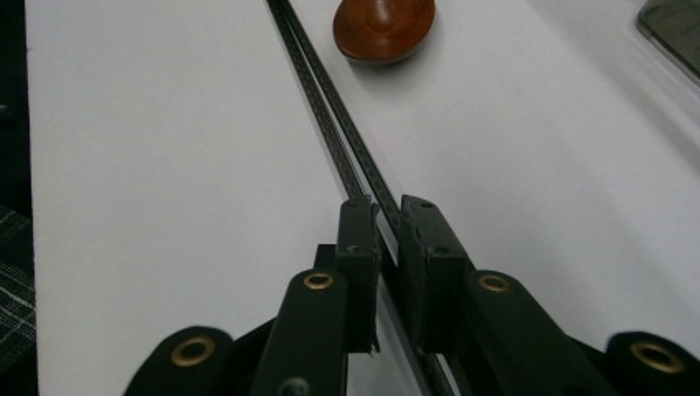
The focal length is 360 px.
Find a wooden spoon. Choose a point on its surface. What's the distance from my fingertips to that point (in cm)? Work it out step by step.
Where the fingertips would meet: pixel (378, 219), depth ≈ 11.2 cm
Wooden spoon: pixel (380, 27), depth ≈ 15.7 cm
Ahead = object depth − fingertip depth = 15.7 − 11.2 = 4.5 cm
Right of the fingertips ≈ 0.5 cm
Down from the fingertips ≈ -8.2 cm
Straight-line distance = √(ahead² + right² + down²) = √(4.5² + 0.5² + (-8.2)²) = 9.4 cm
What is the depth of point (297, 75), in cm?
15.5
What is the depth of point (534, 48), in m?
0.156
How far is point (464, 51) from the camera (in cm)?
15.7
